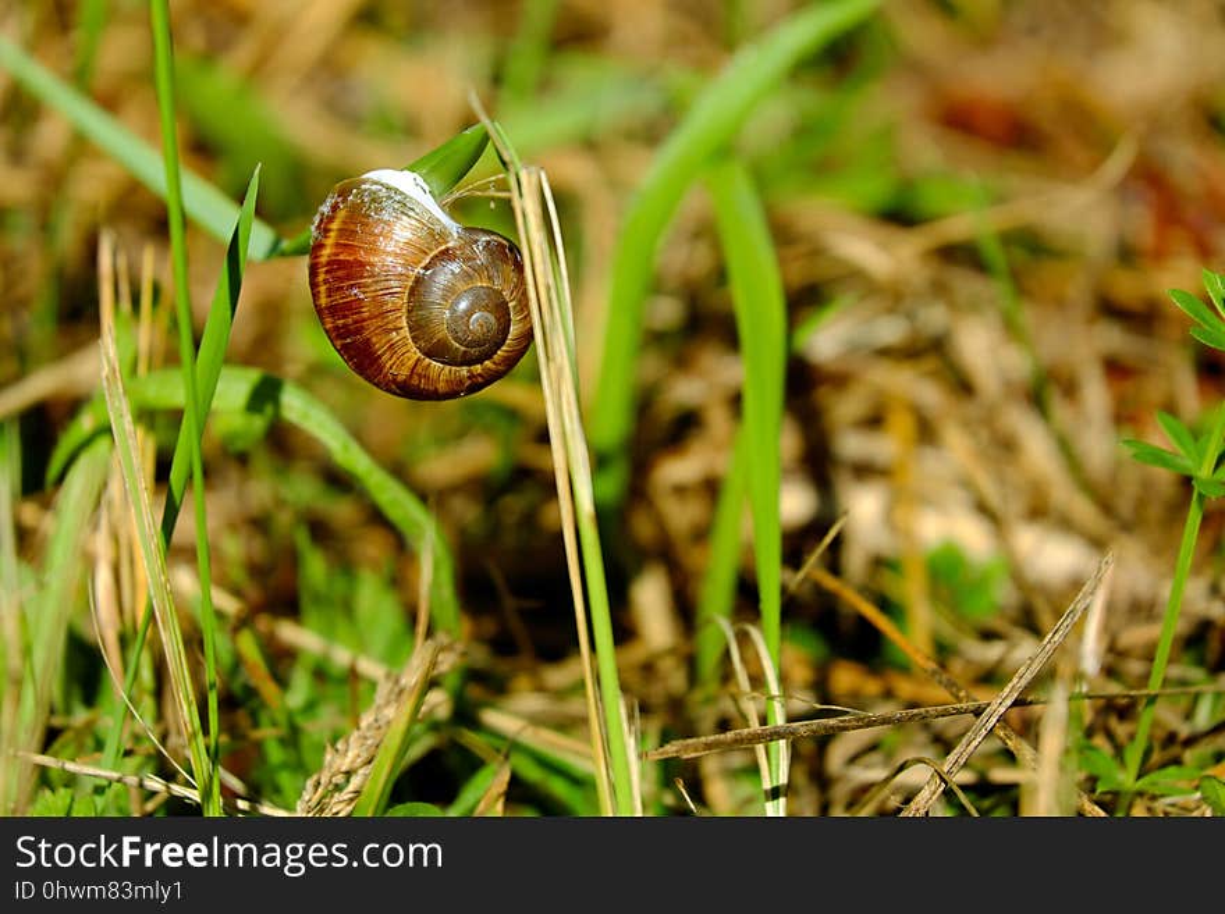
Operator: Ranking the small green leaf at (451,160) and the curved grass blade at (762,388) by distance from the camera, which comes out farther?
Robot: The curved grass blade.
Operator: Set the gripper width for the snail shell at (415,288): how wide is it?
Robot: 2.1 cm.
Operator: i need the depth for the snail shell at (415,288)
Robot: 15.3 cm.
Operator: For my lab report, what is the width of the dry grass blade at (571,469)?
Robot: 0.3 cm.
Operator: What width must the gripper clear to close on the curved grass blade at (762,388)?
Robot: 0.4 cm.
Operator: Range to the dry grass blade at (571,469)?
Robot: 15.9 cm.
